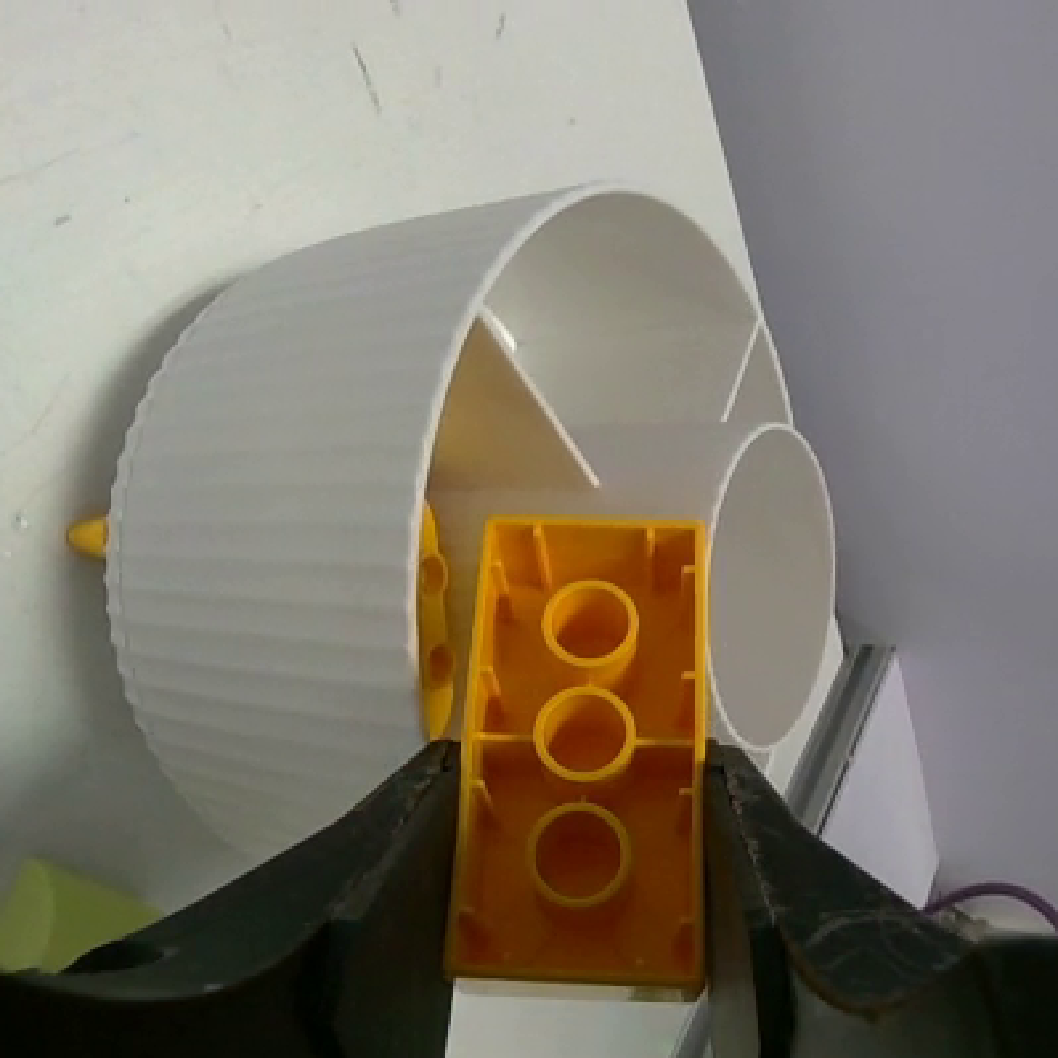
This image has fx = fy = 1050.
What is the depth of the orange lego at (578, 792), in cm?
14.6
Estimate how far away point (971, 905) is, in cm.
80.1
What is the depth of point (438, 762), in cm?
13.3
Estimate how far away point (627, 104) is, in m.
0.361
